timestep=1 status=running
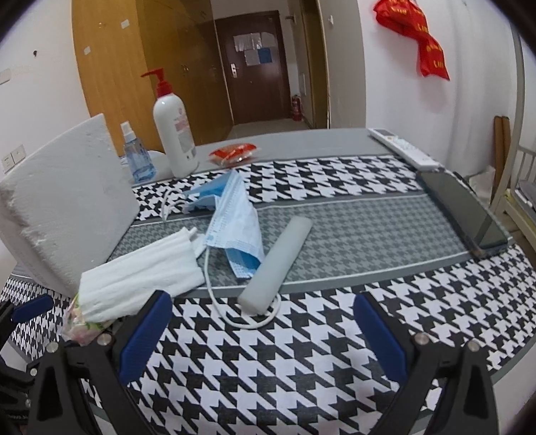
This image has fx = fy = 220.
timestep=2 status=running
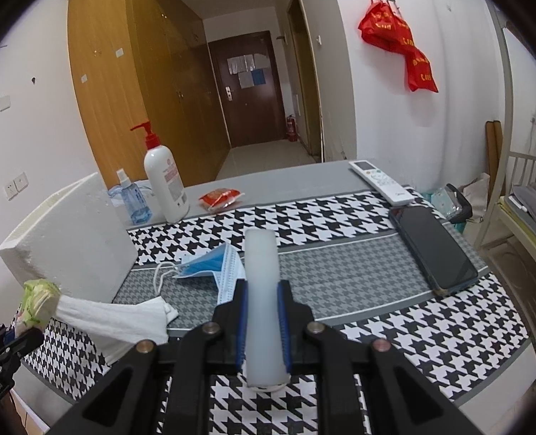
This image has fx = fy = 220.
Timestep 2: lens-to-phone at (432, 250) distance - 21.6 cm
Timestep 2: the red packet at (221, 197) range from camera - 39.4 cm
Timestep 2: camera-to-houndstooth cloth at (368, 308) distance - 19.2 cm
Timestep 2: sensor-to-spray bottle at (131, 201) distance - 40.2 cm
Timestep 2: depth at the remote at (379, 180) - 36.6 cm
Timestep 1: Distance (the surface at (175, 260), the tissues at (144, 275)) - 3.3 cm
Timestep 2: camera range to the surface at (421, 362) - 12.7 cm
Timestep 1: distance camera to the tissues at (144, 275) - 16.1 cm
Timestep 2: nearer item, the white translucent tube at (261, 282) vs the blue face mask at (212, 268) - The white translucent tube
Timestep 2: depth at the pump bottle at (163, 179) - 35.3 cm
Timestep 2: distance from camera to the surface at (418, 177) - 131.3 cm
